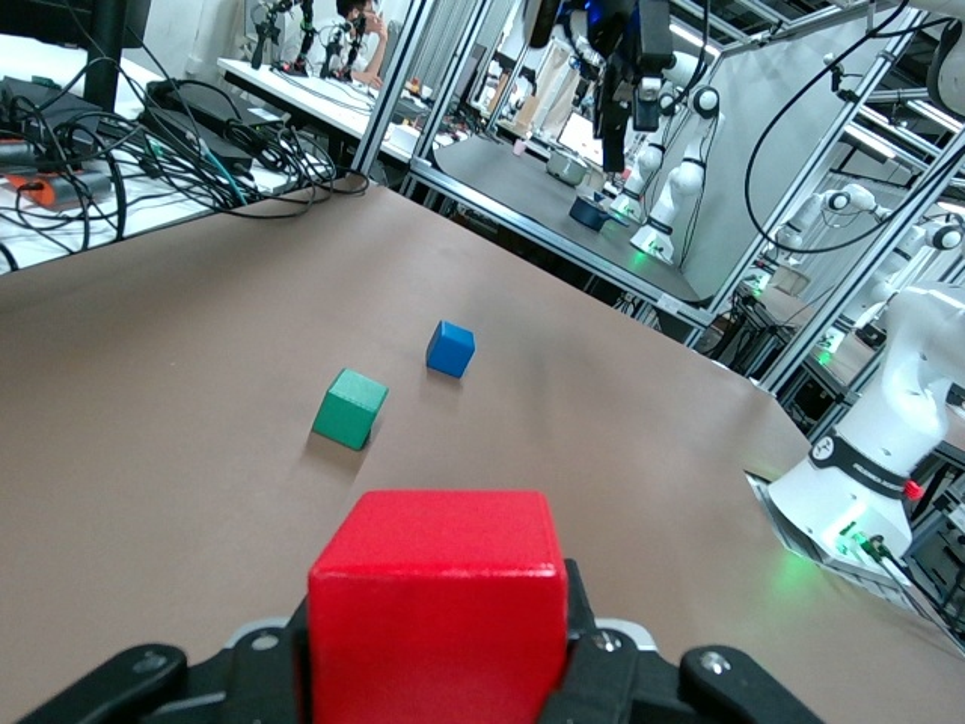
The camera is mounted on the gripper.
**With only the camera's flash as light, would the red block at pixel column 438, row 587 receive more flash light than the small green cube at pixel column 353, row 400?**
yes

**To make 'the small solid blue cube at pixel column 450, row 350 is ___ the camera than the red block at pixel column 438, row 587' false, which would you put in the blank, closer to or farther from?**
closer to

